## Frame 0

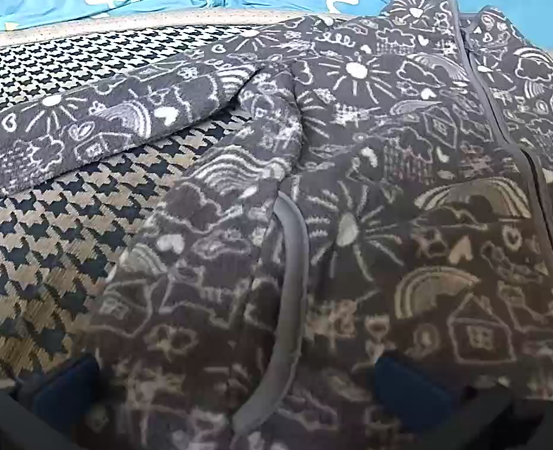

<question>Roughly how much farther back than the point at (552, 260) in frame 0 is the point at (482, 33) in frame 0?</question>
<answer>22.4 cm</answer>
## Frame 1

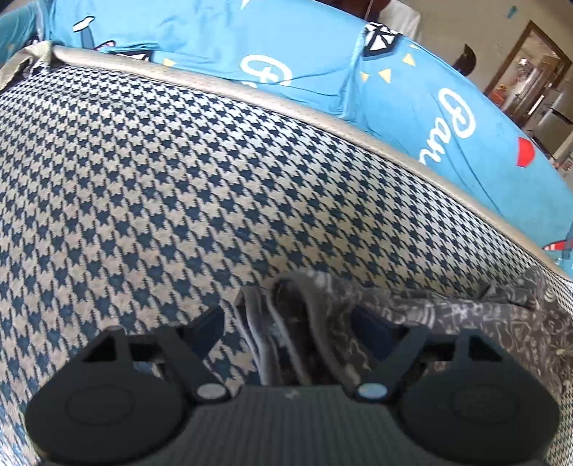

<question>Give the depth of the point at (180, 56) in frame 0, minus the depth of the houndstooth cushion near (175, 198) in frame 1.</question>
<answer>12.1 cm</answer>
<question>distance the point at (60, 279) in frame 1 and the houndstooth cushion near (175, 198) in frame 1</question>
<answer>12.8 cm</answer>
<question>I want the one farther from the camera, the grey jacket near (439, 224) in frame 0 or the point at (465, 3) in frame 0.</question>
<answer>The point at (465, 3) in frame 0</answer>
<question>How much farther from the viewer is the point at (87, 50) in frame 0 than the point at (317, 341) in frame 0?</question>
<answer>27.2 cm</answer>
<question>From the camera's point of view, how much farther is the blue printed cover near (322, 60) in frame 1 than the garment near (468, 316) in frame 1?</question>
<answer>14.4 cm</answer>
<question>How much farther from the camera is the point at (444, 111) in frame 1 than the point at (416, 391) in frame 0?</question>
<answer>23.4 cm</answer>
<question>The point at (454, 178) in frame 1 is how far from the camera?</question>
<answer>39.7 cm</answer>
